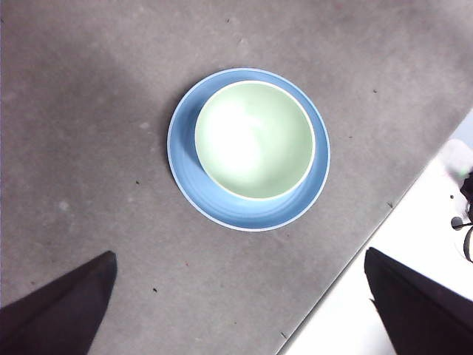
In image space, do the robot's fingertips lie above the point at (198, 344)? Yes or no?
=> yes
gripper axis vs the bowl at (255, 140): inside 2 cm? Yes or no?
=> no
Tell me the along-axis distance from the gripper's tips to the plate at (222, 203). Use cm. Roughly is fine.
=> 26
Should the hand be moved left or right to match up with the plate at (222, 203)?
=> left
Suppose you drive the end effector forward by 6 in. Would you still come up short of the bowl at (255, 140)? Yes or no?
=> yes
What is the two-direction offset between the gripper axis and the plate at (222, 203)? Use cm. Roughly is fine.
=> left by 2, then down by 10
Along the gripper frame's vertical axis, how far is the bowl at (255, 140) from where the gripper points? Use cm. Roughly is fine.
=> down by 3
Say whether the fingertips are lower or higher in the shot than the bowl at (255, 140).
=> lower
